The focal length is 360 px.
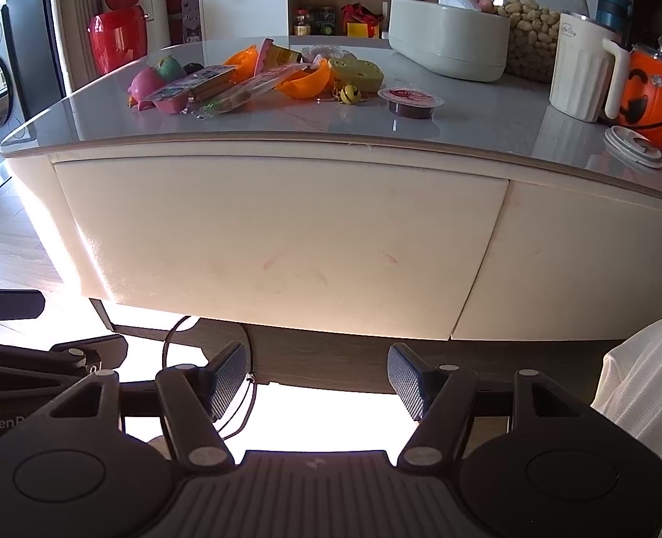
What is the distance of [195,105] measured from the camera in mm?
297

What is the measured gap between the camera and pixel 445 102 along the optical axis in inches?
12.79

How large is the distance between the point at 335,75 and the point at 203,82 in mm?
124

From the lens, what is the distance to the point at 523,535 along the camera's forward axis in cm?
3.6

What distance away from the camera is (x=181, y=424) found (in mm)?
65

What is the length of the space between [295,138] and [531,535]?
267 mm

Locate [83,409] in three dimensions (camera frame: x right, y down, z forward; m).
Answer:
(-0.058, 0.033, 0.067)

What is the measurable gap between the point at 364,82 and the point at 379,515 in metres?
0.327

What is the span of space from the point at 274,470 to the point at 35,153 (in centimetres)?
40.4

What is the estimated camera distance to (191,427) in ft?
0.210

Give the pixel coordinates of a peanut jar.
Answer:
[530,37]

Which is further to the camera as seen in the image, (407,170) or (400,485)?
(407,170)

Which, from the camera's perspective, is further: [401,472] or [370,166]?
[370,166]

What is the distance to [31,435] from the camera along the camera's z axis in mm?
48

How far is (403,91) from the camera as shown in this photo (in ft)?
0.975

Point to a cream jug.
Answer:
(581, 74)

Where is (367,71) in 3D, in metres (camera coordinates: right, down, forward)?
(0.035, -0.181, 0.300)

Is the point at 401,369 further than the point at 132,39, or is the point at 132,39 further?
the point at 132,39

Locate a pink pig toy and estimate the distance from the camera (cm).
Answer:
(146, 81), 29.7 cm

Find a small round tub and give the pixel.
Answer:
[410,101]

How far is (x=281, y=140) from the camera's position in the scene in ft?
0.860

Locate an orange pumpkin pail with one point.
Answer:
(657, 99)
